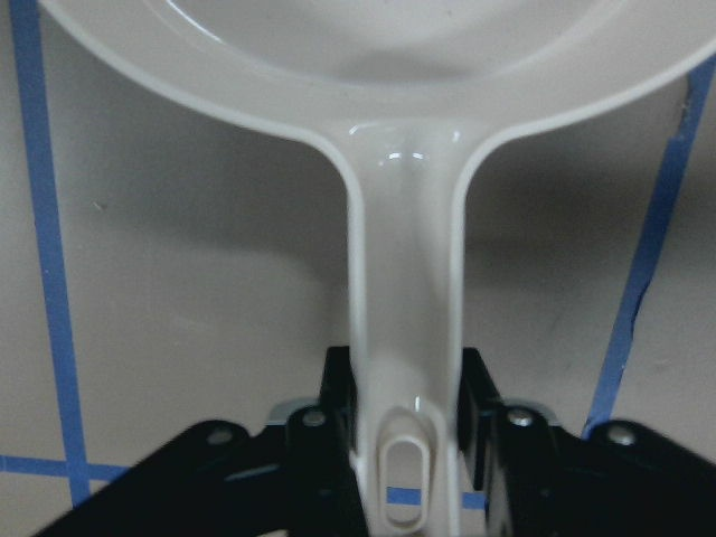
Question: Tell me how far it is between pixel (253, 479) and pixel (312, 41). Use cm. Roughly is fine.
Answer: 13

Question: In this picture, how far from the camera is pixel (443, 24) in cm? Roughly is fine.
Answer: 17

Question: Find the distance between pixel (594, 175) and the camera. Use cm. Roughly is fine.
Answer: 20

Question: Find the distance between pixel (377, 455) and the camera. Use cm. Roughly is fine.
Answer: 16

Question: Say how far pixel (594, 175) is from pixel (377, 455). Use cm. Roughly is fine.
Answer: 13

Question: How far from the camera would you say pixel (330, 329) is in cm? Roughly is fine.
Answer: 21

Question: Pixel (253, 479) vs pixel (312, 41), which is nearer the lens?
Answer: pixel (253, 479)

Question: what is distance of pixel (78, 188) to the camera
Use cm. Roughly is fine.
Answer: 20

